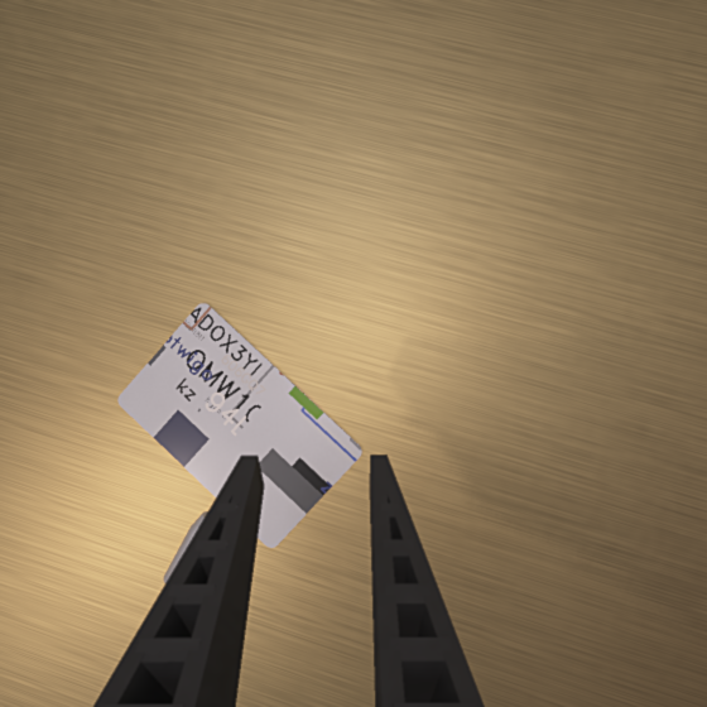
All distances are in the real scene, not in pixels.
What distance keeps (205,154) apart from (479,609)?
203 mm

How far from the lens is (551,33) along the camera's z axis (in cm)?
16.7

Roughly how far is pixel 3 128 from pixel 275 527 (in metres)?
0.194

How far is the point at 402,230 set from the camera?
173 mm

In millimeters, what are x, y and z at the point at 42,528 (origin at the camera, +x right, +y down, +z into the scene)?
(-127, 71, 188)

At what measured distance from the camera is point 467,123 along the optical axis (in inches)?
6.70

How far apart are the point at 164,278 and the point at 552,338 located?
5.91 inches

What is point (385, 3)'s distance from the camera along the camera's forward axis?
0.563ft

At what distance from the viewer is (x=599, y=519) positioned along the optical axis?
169 millimetres

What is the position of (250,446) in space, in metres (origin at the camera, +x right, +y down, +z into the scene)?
(-0.040, 0.036, 0.179)

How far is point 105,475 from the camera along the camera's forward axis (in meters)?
0.185

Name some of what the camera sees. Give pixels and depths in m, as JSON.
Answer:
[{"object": "card", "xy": [235, 414], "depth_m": 0.179}]

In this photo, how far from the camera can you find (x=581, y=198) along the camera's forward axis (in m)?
0.167

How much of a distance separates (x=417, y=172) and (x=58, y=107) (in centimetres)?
14.5

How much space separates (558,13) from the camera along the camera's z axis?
16.7cm
